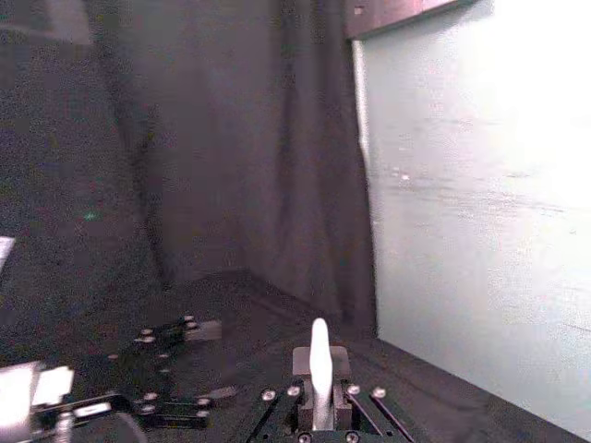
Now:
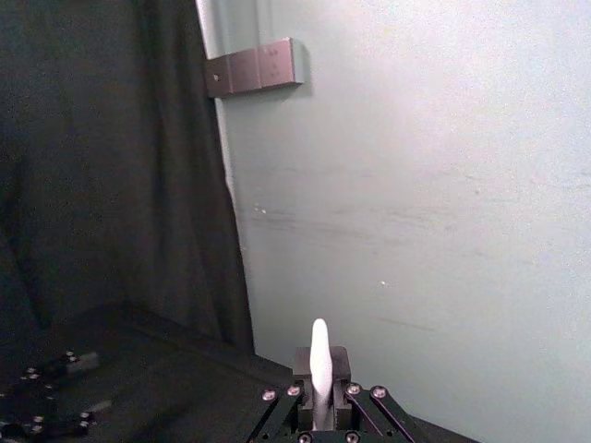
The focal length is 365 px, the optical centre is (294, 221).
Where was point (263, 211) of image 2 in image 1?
[405, 177]
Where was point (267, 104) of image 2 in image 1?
[422, 38]
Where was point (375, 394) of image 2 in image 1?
on the gripper
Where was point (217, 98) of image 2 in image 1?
[356, 40]
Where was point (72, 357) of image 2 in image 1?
[190, 323]
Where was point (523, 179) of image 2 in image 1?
out of view
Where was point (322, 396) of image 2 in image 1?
moved
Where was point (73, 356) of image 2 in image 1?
[191, 322]
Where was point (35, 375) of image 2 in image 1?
[150, 337]
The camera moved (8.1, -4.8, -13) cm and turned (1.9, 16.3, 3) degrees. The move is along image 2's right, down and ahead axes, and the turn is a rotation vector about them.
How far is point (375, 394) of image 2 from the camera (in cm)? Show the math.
In image 1: it moves with the camera, so can't triangulate
Depth ≈ 12.3 cm
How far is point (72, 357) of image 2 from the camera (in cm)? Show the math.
In image 1: (190, 323)
Lens distortion: small
Without the rotation = (190, 323) rotated by (-1.9, -16.3, -3) degrees = (69, 360)
Disparity in x = 69 - 72 = -3 px, too small to triangulate
Depth ≈ 46.5 cm
